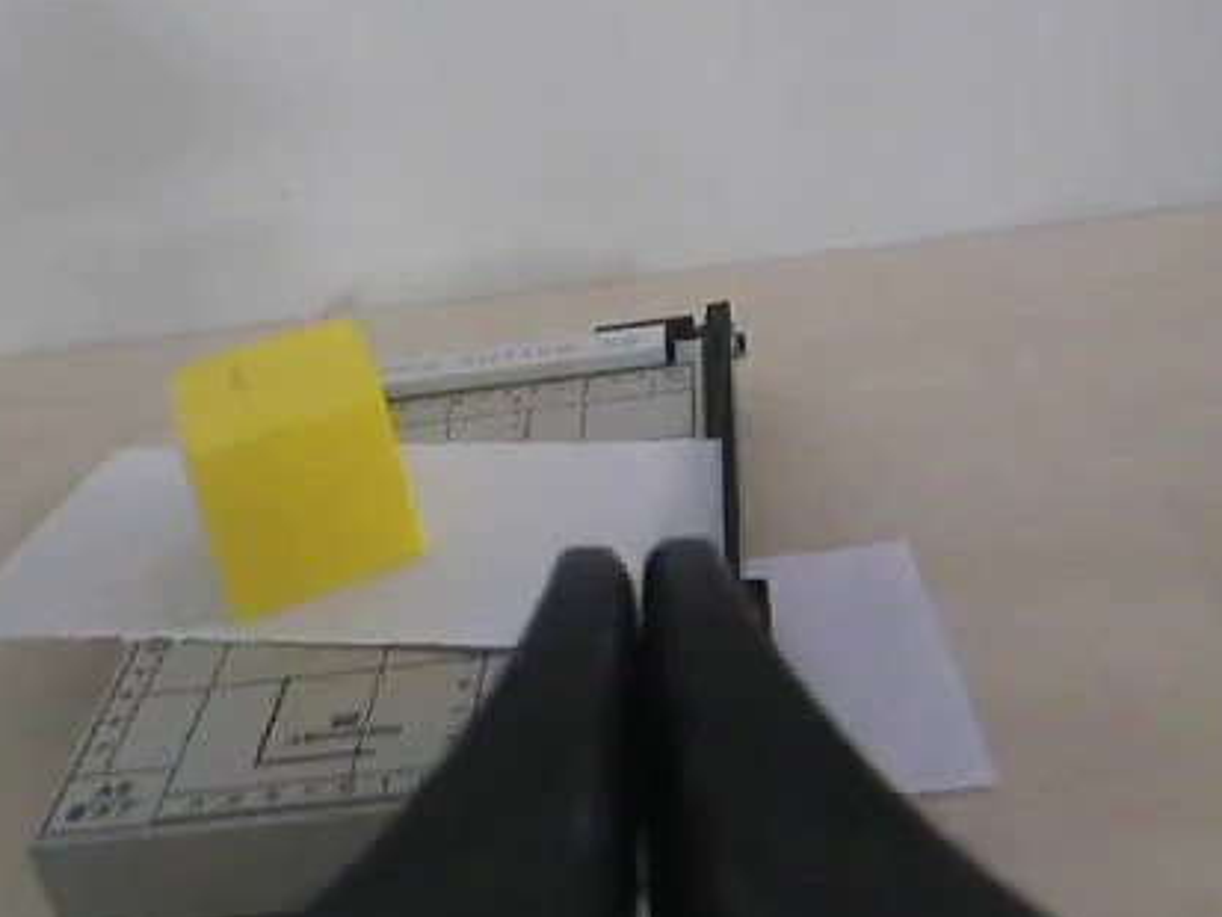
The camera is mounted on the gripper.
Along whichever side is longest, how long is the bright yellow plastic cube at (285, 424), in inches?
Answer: 3.3 inches
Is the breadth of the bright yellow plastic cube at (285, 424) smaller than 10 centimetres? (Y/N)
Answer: Y
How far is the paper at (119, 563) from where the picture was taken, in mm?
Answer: 487 millimetres
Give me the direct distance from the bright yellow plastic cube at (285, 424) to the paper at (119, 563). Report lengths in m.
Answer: 0.104 metres
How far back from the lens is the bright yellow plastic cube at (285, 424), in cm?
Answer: 42.9 centimetres
